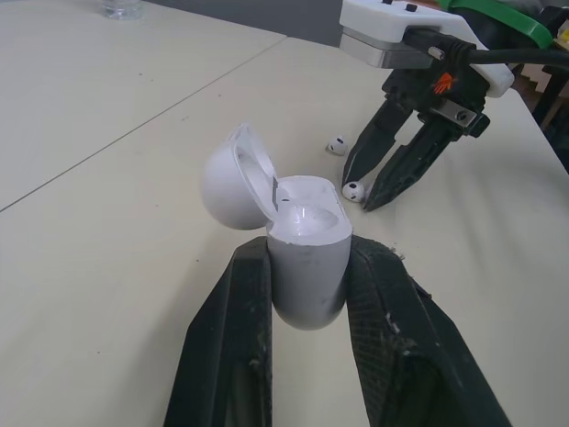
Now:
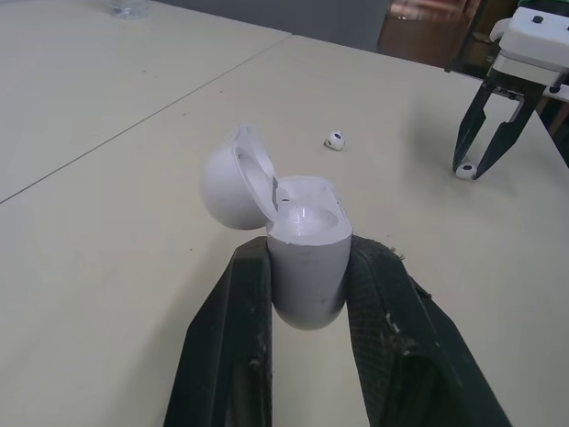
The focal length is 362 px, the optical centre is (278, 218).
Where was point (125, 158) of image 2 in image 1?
[127, 163]
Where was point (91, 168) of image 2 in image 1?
[93, 174]
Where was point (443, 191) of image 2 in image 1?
[445, 194]
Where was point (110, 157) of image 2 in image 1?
[112, 162]
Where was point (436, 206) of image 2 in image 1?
[439, 209]
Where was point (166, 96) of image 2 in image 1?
[165, 100]
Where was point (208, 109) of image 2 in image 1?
[208, 113]
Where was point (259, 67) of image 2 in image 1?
[256, 70]
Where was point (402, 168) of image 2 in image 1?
hidden
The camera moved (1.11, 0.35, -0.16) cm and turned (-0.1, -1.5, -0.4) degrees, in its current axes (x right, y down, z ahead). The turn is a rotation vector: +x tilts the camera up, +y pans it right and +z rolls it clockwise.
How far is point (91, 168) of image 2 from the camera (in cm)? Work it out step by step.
Same point in image 1: (93, 174)
Lens distortion: small
Corrected for the turn = (93, 174) rotated by (0.1, 1.5, 0.4) degrees = (105, 173)
Shift in x = 105 - 91 = 14 px
Pixels from centre = 105 - 278 = -173 px
Depth = (focal length * move right - pixels from centre * move ahead) / shift = (362 * 1.11 - (-173) * (-0.16)) / 14 = (401.82 - 27.68) / 14 = 374.14 / 14 = 26.7 cm
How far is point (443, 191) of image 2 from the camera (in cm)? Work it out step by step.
Same point in image 1: (445, 194)
Lens distortion: small
Corrected for the turn = (445, 194) rotated by (0.1, 1.5, 0.4) degrees = (457, 194)
Shift in x = 457 - 443 = 14 px
Pixels from centre = 457 - 278 = 179 px
Depth = (focal length * move right - pixels from centre * move ahead) / shift = (362 * 1.11 - 179 * (-0.16)) / 14 = (401.82 - (-28.64)) / 14 = 430.46 / 14 = 30.7 cm
